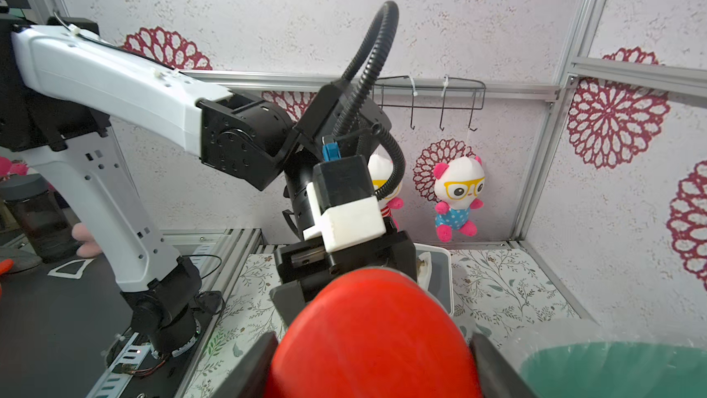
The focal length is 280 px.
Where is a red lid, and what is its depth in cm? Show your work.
Location: (370, 358)
Opposite edges: (273, 357), (472, 357)
Apparent span = 472 - 273 = 199 px
Actual span: about 5.9 cm
Distance from the camera = focal length * actual span / apparent span = 280 * 5.9 / 199 = 8.3 cm
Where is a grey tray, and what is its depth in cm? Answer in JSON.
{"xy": [438, 267], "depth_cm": 57.7}
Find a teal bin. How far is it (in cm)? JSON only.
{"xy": [644, 388], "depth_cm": 21.6}
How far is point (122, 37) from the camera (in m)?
0.543
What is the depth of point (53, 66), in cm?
25.4
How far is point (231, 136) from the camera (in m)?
0.240
